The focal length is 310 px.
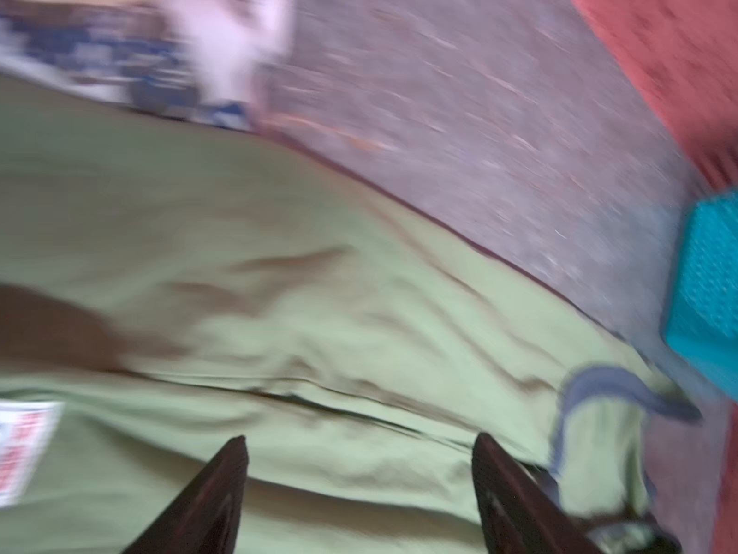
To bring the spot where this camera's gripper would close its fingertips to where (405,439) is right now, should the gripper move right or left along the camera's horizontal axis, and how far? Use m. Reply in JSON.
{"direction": "right", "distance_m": 0.031}

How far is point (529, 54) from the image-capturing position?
295 mm

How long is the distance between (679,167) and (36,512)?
2.286 ft

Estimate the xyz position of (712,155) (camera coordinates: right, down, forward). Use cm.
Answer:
(49.6, -16.4, 46.2)

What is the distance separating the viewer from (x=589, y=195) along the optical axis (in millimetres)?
343

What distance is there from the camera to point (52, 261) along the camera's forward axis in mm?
139

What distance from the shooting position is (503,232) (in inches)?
11.04

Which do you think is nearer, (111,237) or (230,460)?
(230,460)

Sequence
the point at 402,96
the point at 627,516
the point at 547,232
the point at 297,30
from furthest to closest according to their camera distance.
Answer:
the point at 627,516 > the point at 547,232 > the point at 402,96 > the point at 297,30

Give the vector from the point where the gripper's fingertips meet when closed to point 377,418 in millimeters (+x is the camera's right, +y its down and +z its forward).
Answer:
(9, 43, 127)

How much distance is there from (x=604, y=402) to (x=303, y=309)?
368 millimetres

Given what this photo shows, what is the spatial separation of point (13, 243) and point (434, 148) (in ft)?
0.82

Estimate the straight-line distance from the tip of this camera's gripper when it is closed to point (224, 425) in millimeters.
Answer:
116

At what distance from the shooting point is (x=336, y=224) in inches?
8.09

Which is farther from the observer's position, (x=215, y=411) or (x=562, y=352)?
(x=562, y=352)

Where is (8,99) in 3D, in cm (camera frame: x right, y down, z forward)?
(-15.7, -7.2, 13.0)

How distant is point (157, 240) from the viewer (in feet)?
0.52

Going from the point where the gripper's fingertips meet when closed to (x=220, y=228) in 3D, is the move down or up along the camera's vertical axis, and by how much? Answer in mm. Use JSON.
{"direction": "up", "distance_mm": 76}

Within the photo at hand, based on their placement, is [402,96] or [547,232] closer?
[402,96]

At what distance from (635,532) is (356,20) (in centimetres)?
57.3

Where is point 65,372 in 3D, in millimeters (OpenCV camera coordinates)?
(-143, 42, 142)

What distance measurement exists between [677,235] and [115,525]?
64.5cm

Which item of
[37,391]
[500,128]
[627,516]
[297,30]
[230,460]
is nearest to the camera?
[230,460]

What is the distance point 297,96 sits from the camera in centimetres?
19.2

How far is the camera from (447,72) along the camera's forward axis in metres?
0.25

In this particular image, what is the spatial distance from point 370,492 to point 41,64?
0.29m

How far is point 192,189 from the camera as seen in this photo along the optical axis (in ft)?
0.54
